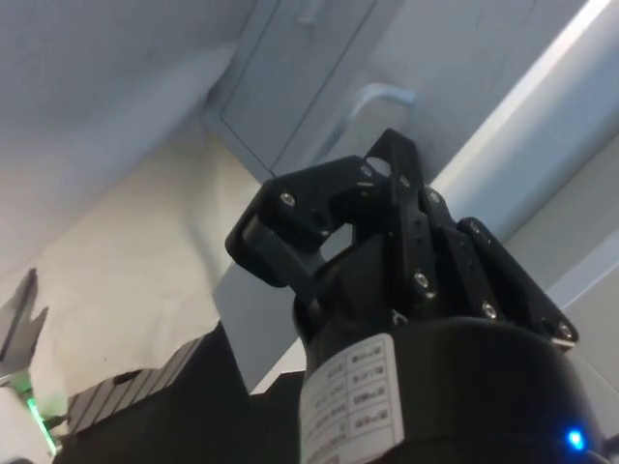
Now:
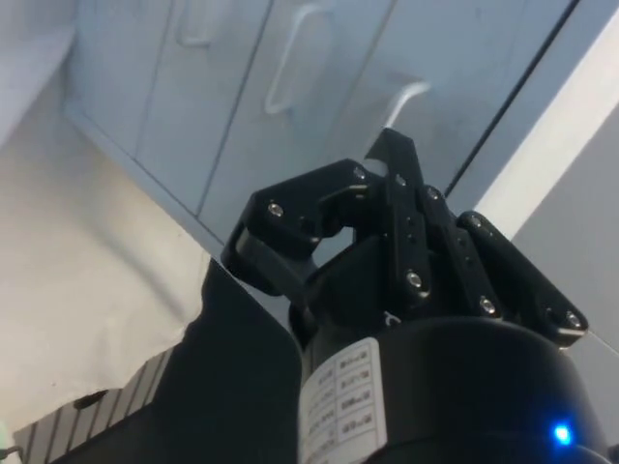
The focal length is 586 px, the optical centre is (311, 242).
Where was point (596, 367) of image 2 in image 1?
[591, 400]
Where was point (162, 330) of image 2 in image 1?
[204, 317]
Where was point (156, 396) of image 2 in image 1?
[176, 380]
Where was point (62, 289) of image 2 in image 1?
[144, 272]
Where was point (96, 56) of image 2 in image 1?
[250, 74]
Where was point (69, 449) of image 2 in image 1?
[94, 421]
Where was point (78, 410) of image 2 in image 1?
[115, 385]
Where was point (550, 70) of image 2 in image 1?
out of view
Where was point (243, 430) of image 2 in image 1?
[256, 421]
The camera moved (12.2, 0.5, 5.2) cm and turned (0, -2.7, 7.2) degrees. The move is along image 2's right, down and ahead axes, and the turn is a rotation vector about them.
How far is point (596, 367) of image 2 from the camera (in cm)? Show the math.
Match in image 1: (591, 400)
Lens distortion: small
With the camera's turn undone = (591, 400) rotated by (0, 2.7, -7.2) degrees = (644, 365)
Parallax in x = 644 - 596 = 48 px
Pixels from centre = 644 - 311 = 333 px
Depth = (focal length × move right - pixels from centre × move ahead) / parallax = (586 × 12.2 - 333 × 5.2) / 48 = (7149.2 - 1731.6) / 48 = 5417.6 / 48 = 112.9 cm
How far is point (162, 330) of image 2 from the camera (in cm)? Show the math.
Match in image 1: (204, 317)
Lens distortion: small
With the camera's turn undone = (204, 317) rotated by (0, 2.7, -7.2) degrees = (242, 327)
Parallax in x = 242 - 162 = 80 px
Pixels from centre = 242 - 311 = -69 px
Depth = (focal length × move right - pixels from centre × move ahead) / parallax = (586 × 12.2 - (-69) × 5.2) / 80 = (7149.2 - (-358.8)) / 80 = 7508 / 80 = 93.8 cm
